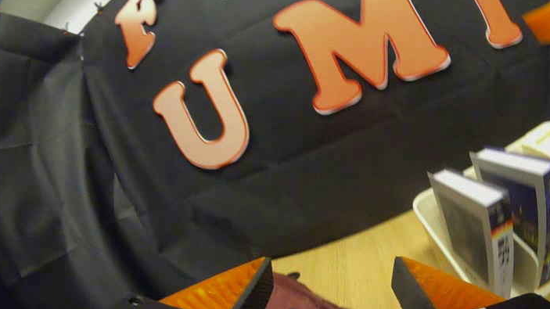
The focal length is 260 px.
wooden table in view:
Yes.
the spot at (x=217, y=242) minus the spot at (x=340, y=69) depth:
13.4 cm.
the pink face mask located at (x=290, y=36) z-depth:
Pink face mask not visible.
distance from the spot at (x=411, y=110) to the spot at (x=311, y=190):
22.6 cm.
